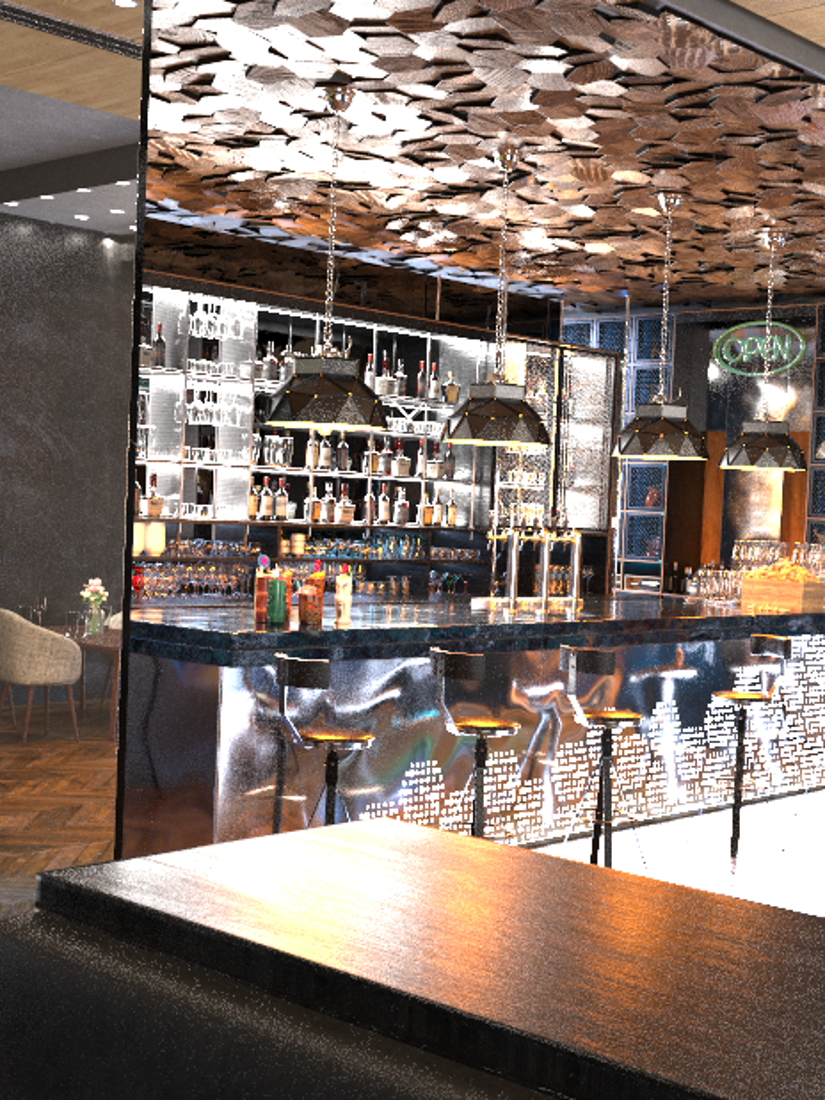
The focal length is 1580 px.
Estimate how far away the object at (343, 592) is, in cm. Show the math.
Endpoints: (343, 565), (343, 625)
True span ≈ 27.4 cm
Apparent span = 625 - 565 = 60 px
Distance from the camera = focal length × true span / apparent span = 1580 × 27.4 / 60 = 721.5 cm
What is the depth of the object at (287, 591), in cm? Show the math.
Endpoints: (289, 565), (280, 621)
True span ≈ 26.0 cm
Apparent span = √((289 - 280)² + (621 - 565)²) = 57 px
Distance from the camera = focal length × true span / apparent span = 1580 × 26.0 / 57 = 720.7 cm
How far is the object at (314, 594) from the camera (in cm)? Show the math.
Endpoints: (316, 561), (310, 627)
True span ≈ 30.4 cm
Apparent span = √((316 - 310)² + (627 - 561)²) = 66 px
Distance from the camera = focal length × true span / apparent span = 1580 × 30.4 / 66 = 727.8 cm
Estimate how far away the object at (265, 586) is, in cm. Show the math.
Endpoints: (264, 553), (264, 627)
True span ≈ 33.5 cm
Apparent span = 627 - 553 = 74 px
Distance from the camera = focal length × true span / apparent span = 1580 × 33.5 / 74 = 715.3 cm
